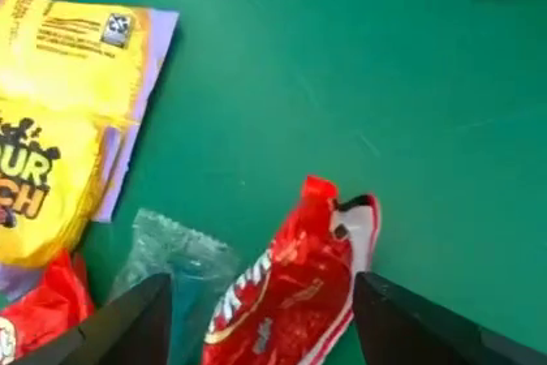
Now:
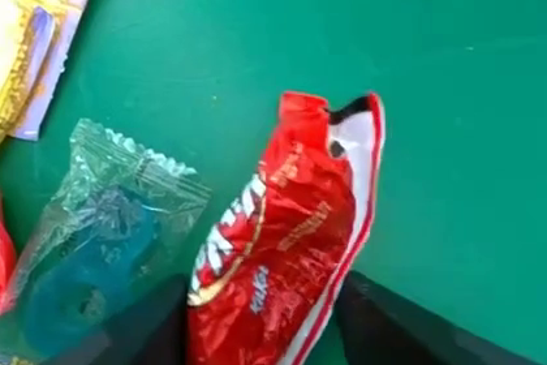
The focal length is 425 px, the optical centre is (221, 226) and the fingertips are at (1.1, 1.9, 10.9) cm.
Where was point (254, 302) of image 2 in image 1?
[256, 346]
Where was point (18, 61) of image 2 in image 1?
[95, 168]
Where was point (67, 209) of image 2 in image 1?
[130, 280]
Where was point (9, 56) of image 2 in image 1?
[89, 165]
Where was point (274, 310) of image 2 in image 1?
[273, 353]
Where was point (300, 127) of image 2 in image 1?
[308, 215]
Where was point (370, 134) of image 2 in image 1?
[369, 222]
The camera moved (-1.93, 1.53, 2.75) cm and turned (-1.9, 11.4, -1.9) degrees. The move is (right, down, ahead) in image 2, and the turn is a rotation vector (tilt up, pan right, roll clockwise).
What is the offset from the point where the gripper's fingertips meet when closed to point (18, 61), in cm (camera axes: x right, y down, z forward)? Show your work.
Same point in image 1: (95, 168)
Lens distortion: small
With the camera's turn undone = (95, 168) rotated by (1.9, -11.4, 1.9) degrees = (-3, 142)
Shift in y = 142 - 61 = 81 px
Pixels from centre = 142 - 226 = -84 px
Depth = (focal length × move down - pixels from centre × move ahead) / shift = (425 × 1.53 - (-84) × 2.75) / 81 = (650.25 - (-231)) / 81 = 881.25 / 81 = 10.9 cm
Right of the camera = (x - centre x) × depth / focal length = (18 - 221) × 10.9 / 425 = -5.2 cm
Down from the camera = (y - centre y) × depth / focal length = (61 - 226) × 10.9 / 425 = -4.2 cm
From the fingertips = (right, down, depth) - fingertips = (-5.2, -4.2, 10.9) - (1.1, 1.9, 10.9) = (-6.3, -6.1, 0.0) cm
Would the fingertips close on that exact spot? no
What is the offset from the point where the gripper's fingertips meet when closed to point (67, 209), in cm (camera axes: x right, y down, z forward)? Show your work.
Same point in image 1: (130, 280)
Lens distortion: small
With the camera's turn undone = (130, 280) rotated by (1.9, -11.4, 1.9) degrees = (35, 264)
Shift in y = 264 - 209 = 55 px
Pixels from centre = 264 - 226 = 38 px
Depth = (focal length × move down - pixels from centre × move ahead) / shift = (425 × 1.53 - 38 × 2.75) / 55 = (650.25 - 104.5) / 55 = 545.75 / 55 = 9.9 cm
Right of the camera = (x - centre x) × depth / focal length = (67 - 221) × 9.9 / 425 = -3.6 cm
Down from the camera = (y - centre y) × depth / focal length = (209 - 226) × 9.9 / 425 = -0.4 cm
From the fingertips = (right, down, depth) - fingertips = (-3.6, -0.4, 9.9) - (1.1, 1.9, 10.9) = (-4.7, -2.3, -1.0) cm
Would the fingertips close on that exact spot? no
